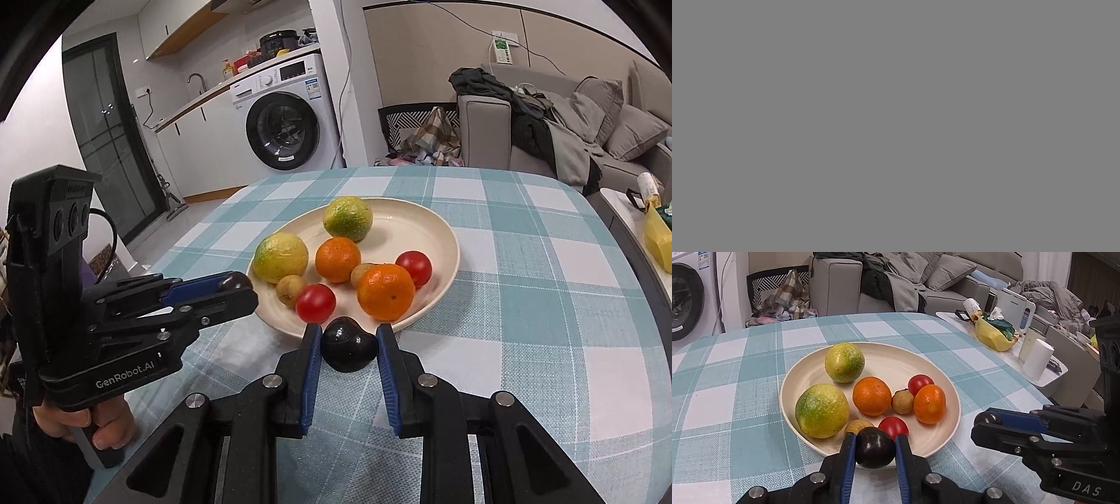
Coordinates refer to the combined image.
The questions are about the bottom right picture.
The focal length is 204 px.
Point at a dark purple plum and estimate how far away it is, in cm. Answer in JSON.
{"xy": [876, 447], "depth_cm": 10.9}
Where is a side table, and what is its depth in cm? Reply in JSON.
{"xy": [1014, 359], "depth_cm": 60.6}
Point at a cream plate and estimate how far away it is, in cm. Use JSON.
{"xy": [934, 368], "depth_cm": 26.3}
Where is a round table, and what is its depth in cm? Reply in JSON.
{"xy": [716, 410], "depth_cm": 18.9}
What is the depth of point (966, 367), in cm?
33.1
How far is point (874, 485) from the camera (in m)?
0.158
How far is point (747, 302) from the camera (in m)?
1.190
